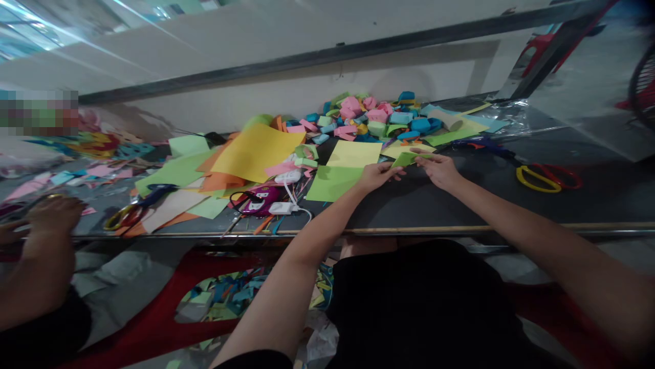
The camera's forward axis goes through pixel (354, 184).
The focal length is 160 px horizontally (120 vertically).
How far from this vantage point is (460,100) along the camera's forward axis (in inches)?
25.37

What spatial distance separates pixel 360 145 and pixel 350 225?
31.9 centimetres

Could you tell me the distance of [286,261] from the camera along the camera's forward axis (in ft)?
0.878

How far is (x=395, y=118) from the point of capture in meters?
0.513

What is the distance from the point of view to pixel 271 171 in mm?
473

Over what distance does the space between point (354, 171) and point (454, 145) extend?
0.307 metres

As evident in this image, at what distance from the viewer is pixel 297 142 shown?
0.569m

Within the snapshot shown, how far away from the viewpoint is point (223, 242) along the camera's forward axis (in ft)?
3.511

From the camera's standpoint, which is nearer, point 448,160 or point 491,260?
point 448,160

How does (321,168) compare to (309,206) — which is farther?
(321,168)

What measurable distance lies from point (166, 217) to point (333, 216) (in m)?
0.529

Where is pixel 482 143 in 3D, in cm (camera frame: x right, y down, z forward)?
(34.8, -14.9, 44.2)

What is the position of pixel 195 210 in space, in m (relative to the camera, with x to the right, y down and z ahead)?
(-0.471, 0.100, 0.482)

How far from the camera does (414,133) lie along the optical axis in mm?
512

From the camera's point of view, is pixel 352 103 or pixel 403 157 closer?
pixel 403 157

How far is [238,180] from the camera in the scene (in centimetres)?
48.8

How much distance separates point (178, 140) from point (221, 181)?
45.3cm

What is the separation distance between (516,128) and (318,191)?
637 millimetres

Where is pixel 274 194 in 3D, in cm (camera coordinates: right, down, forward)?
(-21.6, 3.5, 43.8)

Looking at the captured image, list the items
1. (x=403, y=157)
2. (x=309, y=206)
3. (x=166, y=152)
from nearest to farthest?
(x=403, y=157) → (x=309, y=206) → (x=166, y=152)

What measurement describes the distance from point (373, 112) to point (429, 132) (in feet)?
0.658

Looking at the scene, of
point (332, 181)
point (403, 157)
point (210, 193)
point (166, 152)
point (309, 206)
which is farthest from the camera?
point (166, 152)

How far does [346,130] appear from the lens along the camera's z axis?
522mm
